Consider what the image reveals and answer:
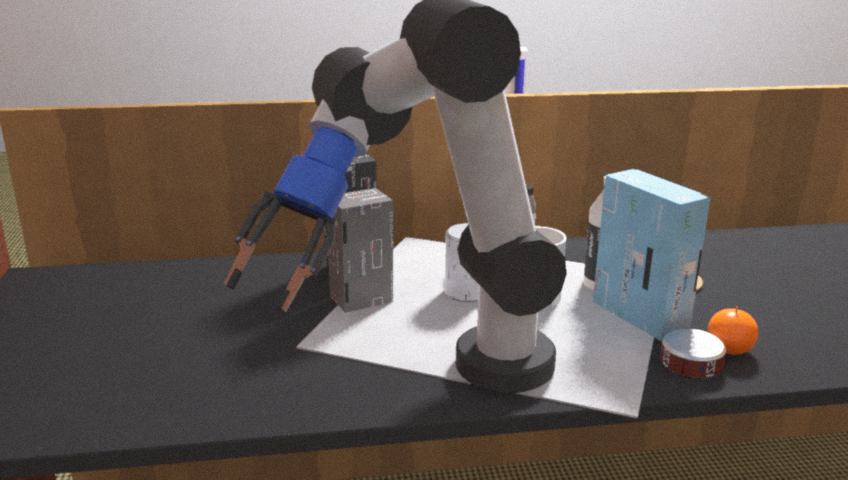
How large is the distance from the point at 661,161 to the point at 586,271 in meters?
0.467

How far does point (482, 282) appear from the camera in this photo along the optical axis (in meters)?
1.028

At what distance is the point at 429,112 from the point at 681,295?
63.5 centimetres

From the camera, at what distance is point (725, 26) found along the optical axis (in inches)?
164.95

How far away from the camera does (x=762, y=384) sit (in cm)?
109.2

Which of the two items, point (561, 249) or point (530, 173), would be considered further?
point (530, 173)

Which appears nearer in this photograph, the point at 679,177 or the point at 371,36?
the point at 679,177

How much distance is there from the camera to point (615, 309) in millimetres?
1262

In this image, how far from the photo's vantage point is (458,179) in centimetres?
99.0

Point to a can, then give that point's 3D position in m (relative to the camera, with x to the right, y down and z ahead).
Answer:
[692,353], at (0.365, 0.154, 1.097)

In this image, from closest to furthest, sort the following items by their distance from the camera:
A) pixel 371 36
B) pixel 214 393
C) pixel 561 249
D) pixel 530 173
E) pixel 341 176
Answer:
pixel 341 176
pixel 214 393
pixel 561 249
pixel 530 173
pixel 371 36

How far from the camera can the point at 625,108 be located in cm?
163.7

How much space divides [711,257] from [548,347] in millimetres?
530

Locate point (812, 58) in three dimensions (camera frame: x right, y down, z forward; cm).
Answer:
(205.9, -96.2, 427.8)

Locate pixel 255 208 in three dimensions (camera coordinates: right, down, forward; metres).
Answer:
(-0.206, -0.039, 0.987)

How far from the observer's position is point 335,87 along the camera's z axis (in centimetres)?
97.3

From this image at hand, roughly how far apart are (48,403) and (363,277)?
1.545 ft

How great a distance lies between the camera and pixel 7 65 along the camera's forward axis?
161.02 inches
